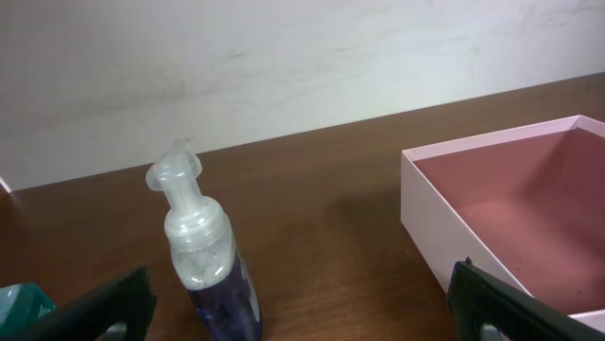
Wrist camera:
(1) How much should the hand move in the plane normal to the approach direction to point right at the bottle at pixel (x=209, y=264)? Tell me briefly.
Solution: Move 6.2 cm left and 7.3 cm down.
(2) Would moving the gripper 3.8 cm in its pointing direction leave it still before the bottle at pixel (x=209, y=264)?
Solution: yes
